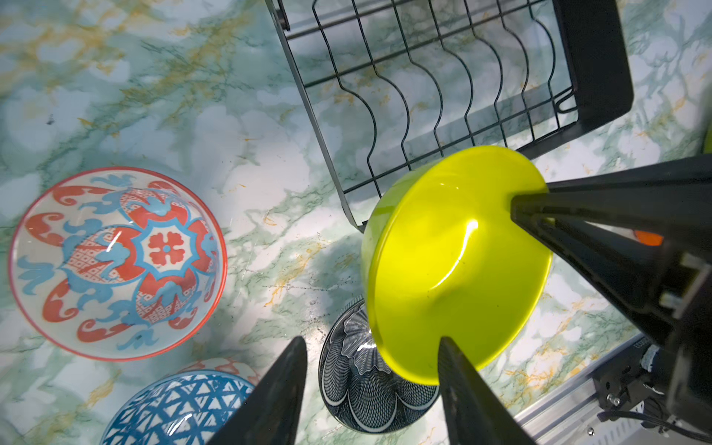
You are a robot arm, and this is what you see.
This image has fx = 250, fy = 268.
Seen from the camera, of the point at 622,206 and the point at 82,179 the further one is the point at 82,179.
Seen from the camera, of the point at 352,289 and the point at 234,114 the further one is the point at 352,289.
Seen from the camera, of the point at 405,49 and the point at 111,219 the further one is the point at 405,49.
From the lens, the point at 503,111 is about 28.0 cm away.
